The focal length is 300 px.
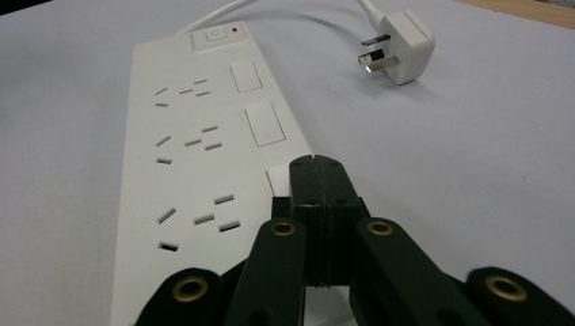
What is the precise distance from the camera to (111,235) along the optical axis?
0.139 meters

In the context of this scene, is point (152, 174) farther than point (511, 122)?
No

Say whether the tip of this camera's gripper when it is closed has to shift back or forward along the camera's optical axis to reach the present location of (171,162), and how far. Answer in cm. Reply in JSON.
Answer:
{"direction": "forward", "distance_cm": 2.1}

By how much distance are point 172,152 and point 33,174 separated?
10.0 centimetres

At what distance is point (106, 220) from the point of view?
14.5cm

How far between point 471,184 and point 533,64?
12.3 centimetres

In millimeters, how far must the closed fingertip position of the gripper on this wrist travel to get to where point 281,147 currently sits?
27

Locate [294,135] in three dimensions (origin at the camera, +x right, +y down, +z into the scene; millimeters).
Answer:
(4, -13, 138)

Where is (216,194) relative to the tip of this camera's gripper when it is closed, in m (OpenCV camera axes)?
(-0.037, 0.006, 0.007)

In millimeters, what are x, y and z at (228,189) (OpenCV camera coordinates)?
(-24, 11, 121)

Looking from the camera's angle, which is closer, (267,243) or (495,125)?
(267,243)

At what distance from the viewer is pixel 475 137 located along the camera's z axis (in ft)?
0.526

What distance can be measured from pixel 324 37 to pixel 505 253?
7.80 inches

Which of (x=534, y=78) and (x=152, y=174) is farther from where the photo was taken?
(x=534, y=78)

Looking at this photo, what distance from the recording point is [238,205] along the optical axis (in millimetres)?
115

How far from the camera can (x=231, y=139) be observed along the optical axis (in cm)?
14.0

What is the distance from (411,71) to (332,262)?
151 mm

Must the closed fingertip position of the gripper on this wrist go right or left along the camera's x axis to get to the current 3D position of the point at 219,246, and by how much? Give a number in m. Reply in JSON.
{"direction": "left", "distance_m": 0.033}

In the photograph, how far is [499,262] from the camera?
0.382ft

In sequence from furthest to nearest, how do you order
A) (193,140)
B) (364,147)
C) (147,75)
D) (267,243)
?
(147,75), (364,147), (193,140), (267,243)

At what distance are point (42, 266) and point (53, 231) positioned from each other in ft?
0.059

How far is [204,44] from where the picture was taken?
201mm

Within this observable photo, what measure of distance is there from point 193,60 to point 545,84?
0.224 meters

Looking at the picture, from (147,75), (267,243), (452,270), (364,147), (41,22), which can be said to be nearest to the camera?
(267,243)

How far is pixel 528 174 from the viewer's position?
0.142m

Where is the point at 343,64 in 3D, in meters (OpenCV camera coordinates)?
(0.042, -0.072, 0.217)

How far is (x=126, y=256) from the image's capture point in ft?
0.347
